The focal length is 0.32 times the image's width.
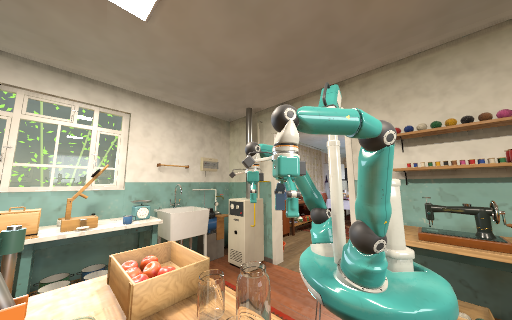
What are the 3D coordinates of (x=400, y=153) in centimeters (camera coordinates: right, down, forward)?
(148.4, -6.7, 186.6)

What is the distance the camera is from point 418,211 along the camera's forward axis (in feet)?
5.689

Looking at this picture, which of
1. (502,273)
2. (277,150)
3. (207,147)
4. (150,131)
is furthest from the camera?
(207,147)

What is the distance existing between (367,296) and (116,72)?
9.547 ft

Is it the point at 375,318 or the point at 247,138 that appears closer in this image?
the point at 375,318

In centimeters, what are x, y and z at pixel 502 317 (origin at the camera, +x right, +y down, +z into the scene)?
(185.3, 118.4, 136.6)

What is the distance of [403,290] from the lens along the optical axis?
58.5cm

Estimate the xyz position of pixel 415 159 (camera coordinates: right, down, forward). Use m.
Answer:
(1.565, -0.005, 1.783)

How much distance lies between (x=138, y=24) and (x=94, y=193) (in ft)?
6.286

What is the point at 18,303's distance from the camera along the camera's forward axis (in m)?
0.289

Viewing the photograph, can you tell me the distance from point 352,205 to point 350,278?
1706 mm

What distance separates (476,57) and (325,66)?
123.3 centimetres

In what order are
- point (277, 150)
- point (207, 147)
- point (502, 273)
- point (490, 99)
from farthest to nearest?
point (207, 147) → point (490, 99) → point (502, 273) → point (277, 150)

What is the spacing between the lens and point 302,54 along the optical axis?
1.856 meters

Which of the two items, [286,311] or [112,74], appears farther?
[112,74]

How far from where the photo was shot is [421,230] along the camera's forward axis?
1353 mm

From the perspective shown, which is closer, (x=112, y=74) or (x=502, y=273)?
(x=502, y=273)

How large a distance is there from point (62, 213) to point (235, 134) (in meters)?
2.639

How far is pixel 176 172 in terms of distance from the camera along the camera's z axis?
9.560 feet

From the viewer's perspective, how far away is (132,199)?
244.4 cm

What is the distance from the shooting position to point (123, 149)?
2.472m

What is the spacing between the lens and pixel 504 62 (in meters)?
1.469

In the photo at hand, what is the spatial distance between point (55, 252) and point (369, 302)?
2.842 m
